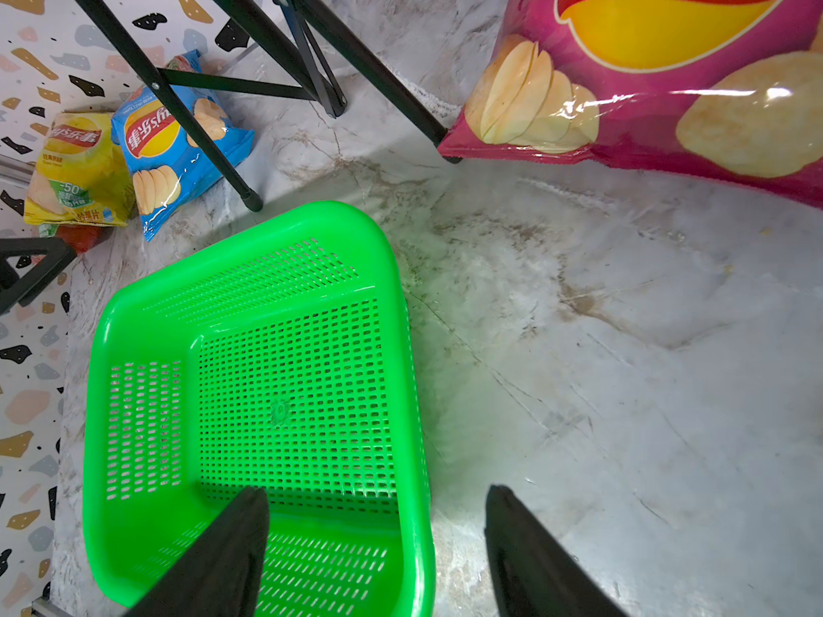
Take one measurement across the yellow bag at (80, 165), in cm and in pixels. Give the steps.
True span: about 15.7 cm
Edges: (79, 223), (81, 113)
Apparent span = sqrt((81 - 79)^2 + (223 - 113)^2) = 110 px
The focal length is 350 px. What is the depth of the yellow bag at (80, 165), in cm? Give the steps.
Distance from the camera = focal length * true span / apparent span = 350 * 15.7 / 110 = 50.0 cm
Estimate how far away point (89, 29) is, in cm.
45.0
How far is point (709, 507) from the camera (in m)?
0.191
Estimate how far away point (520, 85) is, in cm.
20.5
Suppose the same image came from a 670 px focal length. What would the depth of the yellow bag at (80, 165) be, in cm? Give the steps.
Distance from the camera = focal length * true span / apparent span = 670 * 15.7 / 110 = 95.6 cm
